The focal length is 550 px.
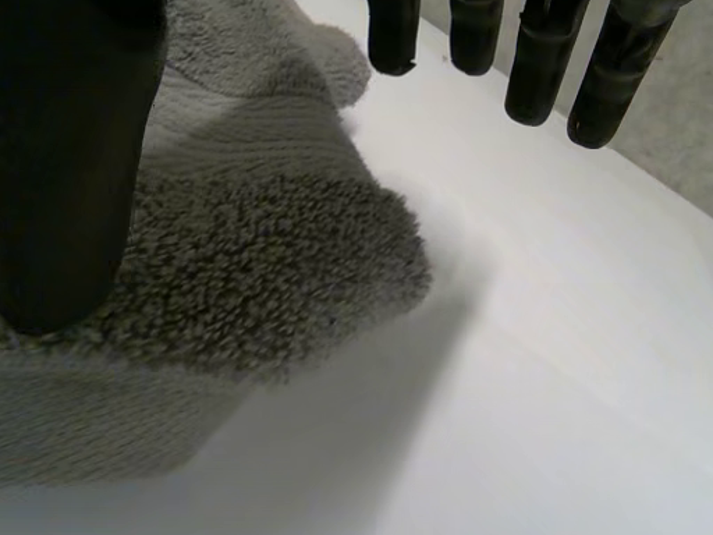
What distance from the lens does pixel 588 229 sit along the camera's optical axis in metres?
0.341

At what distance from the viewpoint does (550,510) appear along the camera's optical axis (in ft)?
0.482

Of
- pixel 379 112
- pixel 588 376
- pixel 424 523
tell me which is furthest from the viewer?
pixel 379 112

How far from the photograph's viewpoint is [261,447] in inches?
4.65

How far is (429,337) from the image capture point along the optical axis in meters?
0.175

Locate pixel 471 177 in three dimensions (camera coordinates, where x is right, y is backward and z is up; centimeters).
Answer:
(6.5, -30.6, 5.0)

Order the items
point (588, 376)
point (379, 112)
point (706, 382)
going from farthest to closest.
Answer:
1. point (379, 112)
2. point (706, 382)
3. point (588, 376)

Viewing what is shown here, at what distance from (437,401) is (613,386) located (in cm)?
9.5

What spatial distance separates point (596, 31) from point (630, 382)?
0.536 meters

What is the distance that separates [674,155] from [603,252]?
421mm

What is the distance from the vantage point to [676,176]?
0.653 m

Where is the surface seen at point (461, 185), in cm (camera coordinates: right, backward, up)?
(5.6, -28.9, 4.3)

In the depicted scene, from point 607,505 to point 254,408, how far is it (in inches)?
4.33

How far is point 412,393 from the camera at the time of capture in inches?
6.01

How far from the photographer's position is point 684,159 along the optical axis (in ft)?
2.110

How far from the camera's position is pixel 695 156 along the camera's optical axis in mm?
637

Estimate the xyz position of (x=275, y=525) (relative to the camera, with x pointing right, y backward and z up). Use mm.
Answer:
(-16, -108, -50)

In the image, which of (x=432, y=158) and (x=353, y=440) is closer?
(x=353, y=440)

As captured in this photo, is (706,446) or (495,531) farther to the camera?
(706,446)

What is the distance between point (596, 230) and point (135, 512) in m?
0.323

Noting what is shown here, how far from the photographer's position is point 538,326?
0.707 feet

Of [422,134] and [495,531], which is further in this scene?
[422,134]

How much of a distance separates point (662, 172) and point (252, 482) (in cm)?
69.1
